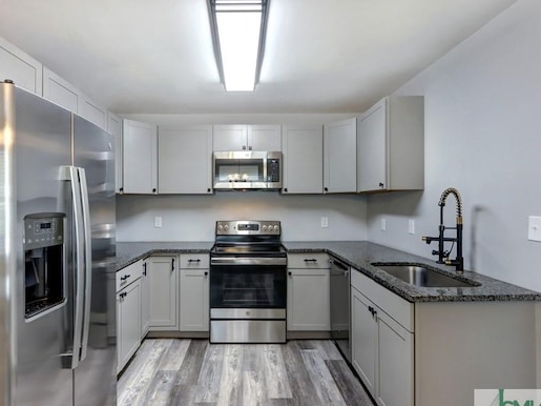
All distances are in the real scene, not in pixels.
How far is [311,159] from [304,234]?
35.2 inches

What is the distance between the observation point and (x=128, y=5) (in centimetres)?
151

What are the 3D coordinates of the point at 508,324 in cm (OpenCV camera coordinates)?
(115, 60, 152)

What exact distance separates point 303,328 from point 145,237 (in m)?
2.05

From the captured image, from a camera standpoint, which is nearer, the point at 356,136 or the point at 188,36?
the point at 188,36

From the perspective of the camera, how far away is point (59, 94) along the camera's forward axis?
2.09m

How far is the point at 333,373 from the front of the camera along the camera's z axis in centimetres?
234

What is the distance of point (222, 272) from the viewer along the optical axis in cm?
281

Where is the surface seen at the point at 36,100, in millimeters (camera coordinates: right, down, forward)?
(-822, -358, 957)

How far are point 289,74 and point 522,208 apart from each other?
175 cm

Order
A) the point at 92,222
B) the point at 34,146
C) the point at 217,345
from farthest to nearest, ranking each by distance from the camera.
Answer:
1. the point at 217,345
2. the point at 92,222
3. the point at 34,146

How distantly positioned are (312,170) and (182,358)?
2.26 meters

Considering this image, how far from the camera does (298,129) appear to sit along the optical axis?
3.26 m

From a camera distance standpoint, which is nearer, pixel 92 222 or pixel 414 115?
pixel 92 222

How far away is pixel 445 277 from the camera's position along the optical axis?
1.97m

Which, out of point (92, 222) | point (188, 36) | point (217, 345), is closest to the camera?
point (92, 222)

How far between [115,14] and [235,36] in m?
0.68

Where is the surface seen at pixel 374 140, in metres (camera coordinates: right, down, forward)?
(0.91, -0.55, 2.69)

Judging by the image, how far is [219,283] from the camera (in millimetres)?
2804

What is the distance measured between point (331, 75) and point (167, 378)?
2.75 m

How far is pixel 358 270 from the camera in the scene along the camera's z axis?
7.15 ft

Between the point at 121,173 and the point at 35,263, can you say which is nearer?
the point at 35,263

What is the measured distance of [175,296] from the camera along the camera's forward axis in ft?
9.33
